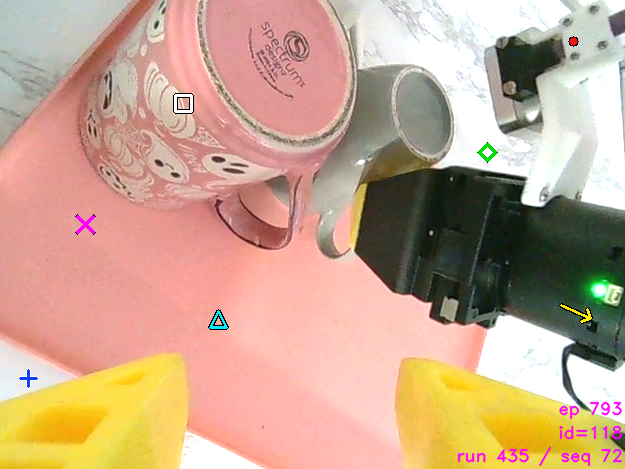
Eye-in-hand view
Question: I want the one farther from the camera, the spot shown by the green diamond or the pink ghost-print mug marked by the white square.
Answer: the spot shown by the green diamond

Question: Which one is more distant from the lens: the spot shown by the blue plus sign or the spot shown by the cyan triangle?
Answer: the spot shown by the cyan triangle

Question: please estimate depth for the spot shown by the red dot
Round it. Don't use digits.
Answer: nineteen centimetres

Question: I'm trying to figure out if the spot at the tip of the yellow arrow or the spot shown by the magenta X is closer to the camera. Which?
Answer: the spot at the tip of the yellow arrow

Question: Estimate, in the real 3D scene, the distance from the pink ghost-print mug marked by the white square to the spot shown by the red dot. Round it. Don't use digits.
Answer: sixteen centimetres

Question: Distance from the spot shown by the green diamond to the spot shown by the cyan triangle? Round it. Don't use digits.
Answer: thirty-four centimetres

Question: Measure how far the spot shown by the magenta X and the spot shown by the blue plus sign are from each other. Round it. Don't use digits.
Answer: eight centimetres

